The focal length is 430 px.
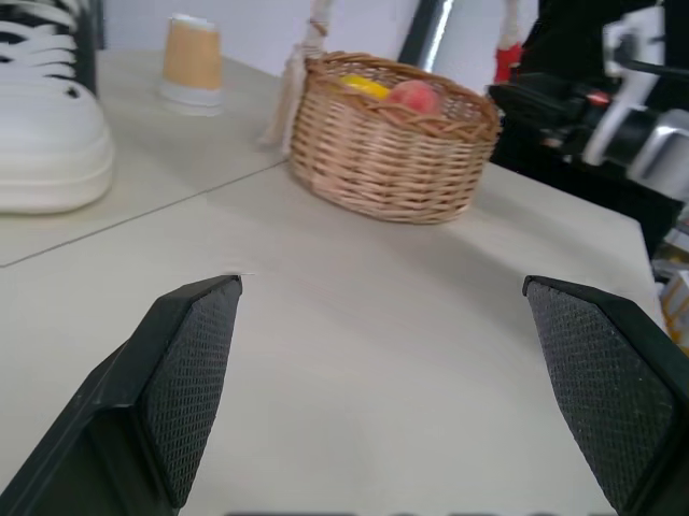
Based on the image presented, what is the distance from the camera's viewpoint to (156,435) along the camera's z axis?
0.062 meters

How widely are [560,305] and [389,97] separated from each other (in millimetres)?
349

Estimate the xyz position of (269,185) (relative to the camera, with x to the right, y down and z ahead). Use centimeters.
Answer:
(-6.8, -6.7, 38.0)

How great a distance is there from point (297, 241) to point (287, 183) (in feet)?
0.322

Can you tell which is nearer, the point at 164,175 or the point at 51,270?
the point at 51,270

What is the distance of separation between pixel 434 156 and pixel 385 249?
0.293ft

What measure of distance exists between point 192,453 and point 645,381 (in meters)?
0.073

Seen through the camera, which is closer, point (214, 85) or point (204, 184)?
point (204, 184)

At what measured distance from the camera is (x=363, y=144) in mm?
348

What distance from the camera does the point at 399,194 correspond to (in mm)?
363

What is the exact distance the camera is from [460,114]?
0.449 m

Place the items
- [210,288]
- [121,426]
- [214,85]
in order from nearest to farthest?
[121,426] < [210,288] < [214,85]

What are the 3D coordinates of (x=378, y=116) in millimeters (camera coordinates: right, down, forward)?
(26, -114, 336)

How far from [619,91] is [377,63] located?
0.843 feet

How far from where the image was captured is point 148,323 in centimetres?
7.2

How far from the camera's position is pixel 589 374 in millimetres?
77

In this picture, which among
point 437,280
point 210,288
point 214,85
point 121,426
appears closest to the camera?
point 121,426

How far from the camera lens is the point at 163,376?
64mm

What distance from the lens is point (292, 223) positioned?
0.334 meters

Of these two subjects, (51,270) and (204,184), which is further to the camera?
(204,184)

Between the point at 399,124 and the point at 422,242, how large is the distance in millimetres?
99

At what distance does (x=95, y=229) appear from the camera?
0.266 m

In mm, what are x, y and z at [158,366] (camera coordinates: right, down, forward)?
(-28, 16, 63)
